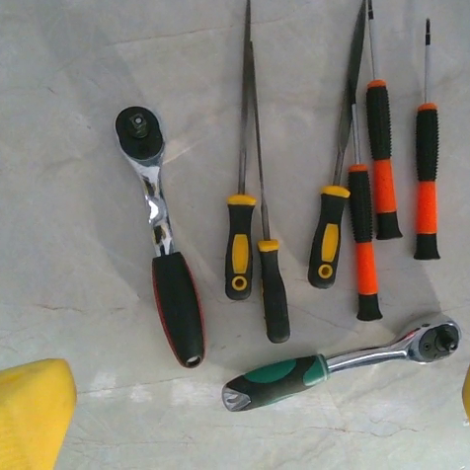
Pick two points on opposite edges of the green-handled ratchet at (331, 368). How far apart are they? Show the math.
Real size ~ 15.2 cm
Endpoints: (223, 400), (460, 331)
Apparent size = sqrt((460 - 223)**2 + (400 - 331)**2) = 247 px
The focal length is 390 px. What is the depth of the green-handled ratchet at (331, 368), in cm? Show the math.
Depth = focal length * real size / apparent size = 390 * 15.2 / 247 = 24.0 cm
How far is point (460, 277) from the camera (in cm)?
25.5
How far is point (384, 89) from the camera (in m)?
0.226
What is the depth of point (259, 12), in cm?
22.3
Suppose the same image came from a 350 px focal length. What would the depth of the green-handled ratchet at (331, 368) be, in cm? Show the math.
Depth = focal length * real size / apparent size = 350 * 15.2 / 247 = 21.5 cm
